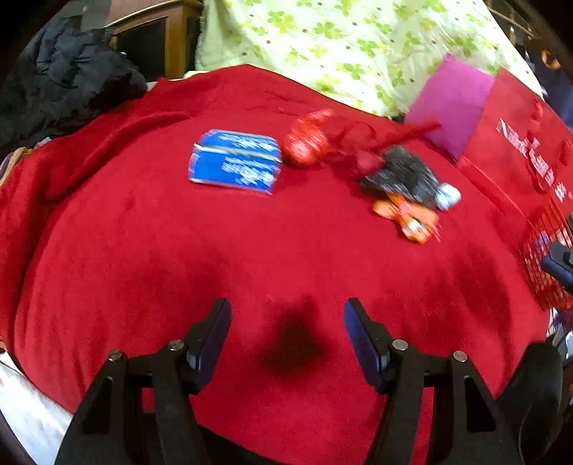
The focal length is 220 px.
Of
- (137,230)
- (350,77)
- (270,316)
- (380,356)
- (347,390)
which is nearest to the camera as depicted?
(380,356)

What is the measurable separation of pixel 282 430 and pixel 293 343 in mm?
60

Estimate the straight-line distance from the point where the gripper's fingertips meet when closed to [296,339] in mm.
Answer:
28

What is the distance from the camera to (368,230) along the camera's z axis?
0.21 meters

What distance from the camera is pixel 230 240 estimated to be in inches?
6.87

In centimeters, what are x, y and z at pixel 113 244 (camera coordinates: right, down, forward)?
(-15.5, -0.1, 15.4)

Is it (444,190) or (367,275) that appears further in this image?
(444,190)

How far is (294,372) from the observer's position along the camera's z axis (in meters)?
0.12

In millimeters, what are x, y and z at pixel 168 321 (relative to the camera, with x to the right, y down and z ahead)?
(-81, 52, 130)

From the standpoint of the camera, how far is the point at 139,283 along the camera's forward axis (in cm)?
14.0

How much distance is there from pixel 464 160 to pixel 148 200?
0.59 m

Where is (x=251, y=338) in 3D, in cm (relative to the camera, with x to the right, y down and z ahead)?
(-2.2, 6.0, 13.2)

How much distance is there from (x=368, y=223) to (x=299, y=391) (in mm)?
173

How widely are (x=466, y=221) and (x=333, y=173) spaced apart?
20.8 cm

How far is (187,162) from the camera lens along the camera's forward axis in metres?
0.24

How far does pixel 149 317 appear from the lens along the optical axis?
0.421 ft

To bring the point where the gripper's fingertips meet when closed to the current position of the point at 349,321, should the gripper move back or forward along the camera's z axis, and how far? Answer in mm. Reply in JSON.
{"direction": "back", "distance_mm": 28}

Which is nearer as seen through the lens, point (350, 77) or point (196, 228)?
point (196, 228)

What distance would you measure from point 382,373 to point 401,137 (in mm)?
261

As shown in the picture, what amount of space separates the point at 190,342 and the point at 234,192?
0.17m

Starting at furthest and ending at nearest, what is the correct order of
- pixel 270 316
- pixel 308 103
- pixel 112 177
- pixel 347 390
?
pixel 308 103 > pixel 112 177 > pixel 270 316 > pixel 347 390

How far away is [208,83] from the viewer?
42.4 centimetres

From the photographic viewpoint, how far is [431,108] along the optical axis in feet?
1.52

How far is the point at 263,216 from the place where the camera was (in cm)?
19.8

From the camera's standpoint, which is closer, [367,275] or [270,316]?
[270,316]

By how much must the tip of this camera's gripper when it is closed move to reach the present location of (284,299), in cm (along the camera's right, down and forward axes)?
(0.0, 0.3, 2.0)

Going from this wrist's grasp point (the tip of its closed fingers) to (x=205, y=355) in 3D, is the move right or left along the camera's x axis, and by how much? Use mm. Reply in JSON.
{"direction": "left", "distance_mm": 31}
